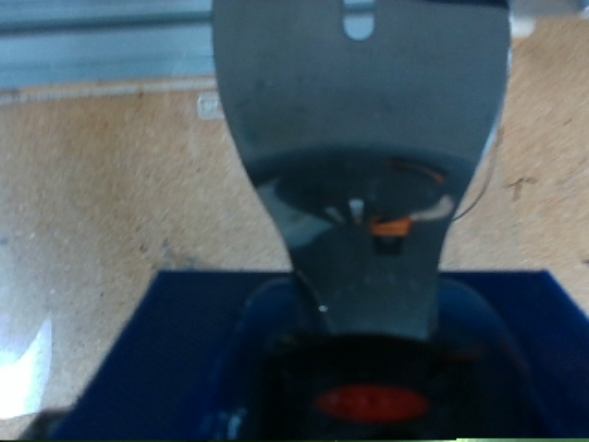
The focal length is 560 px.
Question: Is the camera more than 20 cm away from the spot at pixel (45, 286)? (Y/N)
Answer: Y.

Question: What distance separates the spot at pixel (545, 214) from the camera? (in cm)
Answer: About 40.6 cm.

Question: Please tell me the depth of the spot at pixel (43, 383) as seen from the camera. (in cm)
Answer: About 31.6 cm.

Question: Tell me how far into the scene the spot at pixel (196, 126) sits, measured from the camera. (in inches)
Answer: About 14.0 in.

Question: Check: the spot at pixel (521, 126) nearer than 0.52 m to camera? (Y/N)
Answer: Y.

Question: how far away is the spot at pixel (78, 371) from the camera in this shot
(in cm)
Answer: About 32.1 cm.

